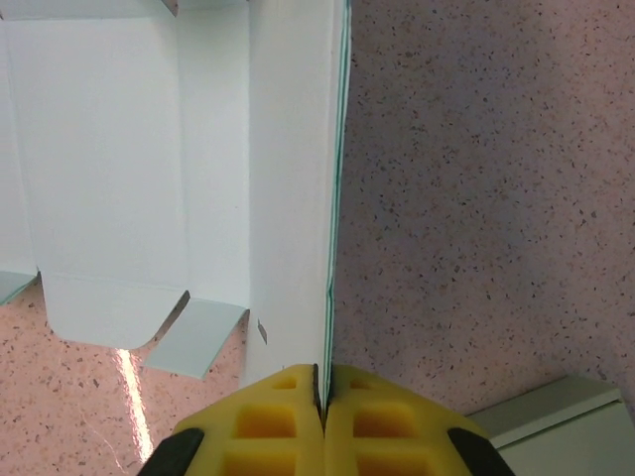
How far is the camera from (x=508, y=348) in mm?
256

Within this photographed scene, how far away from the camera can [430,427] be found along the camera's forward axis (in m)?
0.063

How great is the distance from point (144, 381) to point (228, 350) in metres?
0.056

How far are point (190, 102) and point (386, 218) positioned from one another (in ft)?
0.460

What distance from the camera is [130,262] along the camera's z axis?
0.680ft

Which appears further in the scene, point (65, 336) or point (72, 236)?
point (65, 336)

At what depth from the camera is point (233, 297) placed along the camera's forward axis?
8.17 inches

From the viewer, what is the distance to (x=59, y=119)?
196mm

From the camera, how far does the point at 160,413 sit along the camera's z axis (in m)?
0.243

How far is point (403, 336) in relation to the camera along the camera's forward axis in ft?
0.833

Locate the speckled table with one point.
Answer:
(477, 198)

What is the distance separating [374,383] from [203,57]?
171 millimetres

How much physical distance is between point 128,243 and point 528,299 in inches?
9.90

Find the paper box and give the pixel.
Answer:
(288, 149)

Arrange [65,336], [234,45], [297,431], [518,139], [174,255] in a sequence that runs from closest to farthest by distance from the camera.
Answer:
[297,431], [234,45], [174,255], [65,336], [518,139]

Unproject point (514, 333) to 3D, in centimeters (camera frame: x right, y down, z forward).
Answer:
(13.0, 6.1, 25.7)

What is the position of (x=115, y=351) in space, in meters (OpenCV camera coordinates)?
(-0.130, 0.070, 0.246)

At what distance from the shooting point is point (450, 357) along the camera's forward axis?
254 mm

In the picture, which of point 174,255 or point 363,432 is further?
point 174,255
